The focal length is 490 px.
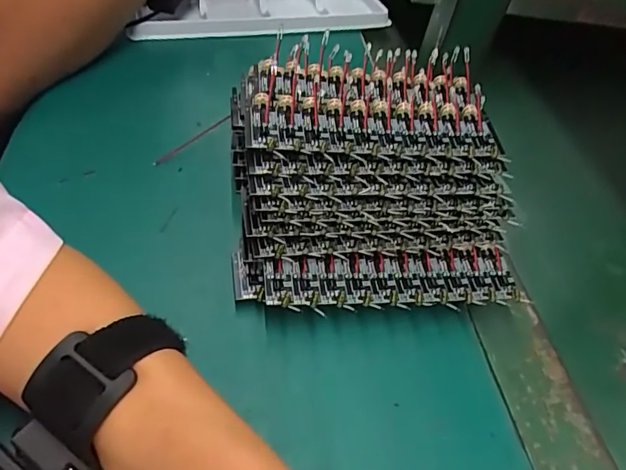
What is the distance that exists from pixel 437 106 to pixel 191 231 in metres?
0.223

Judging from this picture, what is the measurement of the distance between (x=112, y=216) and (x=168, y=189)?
6.9 centimetres

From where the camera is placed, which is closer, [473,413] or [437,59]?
[473,413]

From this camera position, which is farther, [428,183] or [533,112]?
[533,112]

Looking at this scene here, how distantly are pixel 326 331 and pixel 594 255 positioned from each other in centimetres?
85.5

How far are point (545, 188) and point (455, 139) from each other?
0.665 meters

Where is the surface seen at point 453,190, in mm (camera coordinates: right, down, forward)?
(88, -28, 307)

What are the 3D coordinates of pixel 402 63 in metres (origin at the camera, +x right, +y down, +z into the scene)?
(0.067, -0.129, 0.368)

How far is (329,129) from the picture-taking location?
304 millimetres

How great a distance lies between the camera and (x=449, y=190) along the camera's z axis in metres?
0.307

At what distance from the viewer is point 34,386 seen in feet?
0.603

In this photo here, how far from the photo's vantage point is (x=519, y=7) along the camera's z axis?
1.879 feet

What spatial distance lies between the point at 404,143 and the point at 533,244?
2.505 ft

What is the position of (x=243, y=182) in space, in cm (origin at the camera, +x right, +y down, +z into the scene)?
(-5.1, -3.8, 35.8)

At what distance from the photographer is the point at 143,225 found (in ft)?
1.378

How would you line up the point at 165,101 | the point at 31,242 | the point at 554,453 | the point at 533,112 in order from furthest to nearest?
the point at 533,112
the point at 165,101
the point at 554,453
the point at 31,242

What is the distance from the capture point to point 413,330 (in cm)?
28.3

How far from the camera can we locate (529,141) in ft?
2.669

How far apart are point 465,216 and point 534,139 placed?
588mm

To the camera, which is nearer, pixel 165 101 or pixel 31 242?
pixel 31 242

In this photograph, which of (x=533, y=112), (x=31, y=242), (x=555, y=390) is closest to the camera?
(x=31, y=242)

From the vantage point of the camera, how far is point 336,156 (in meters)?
0.297

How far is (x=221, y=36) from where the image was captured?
0.512m
